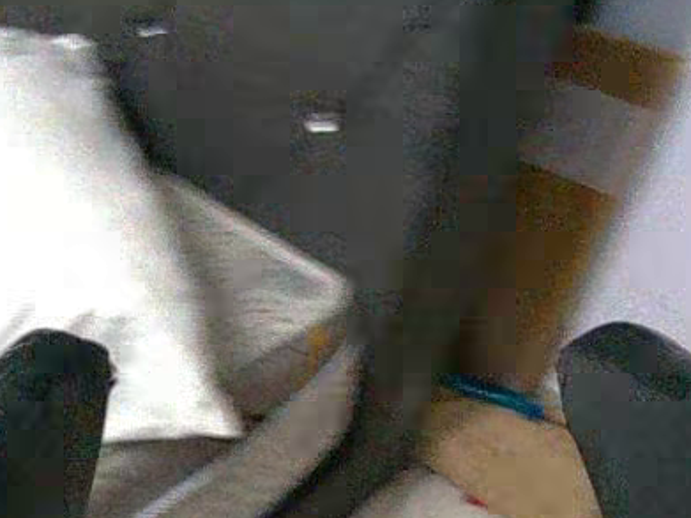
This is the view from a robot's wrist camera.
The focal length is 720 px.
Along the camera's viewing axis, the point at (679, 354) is 87 mm out.
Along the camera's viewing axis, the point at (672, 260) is 978 mm out.
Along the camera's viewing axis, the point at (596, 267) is 1039 mm out.
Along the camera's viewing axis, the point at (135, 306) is 503 mm out.
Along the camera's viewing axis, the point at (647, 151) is 949 mm out.
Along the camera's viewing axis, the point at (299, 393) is 696 mm out.
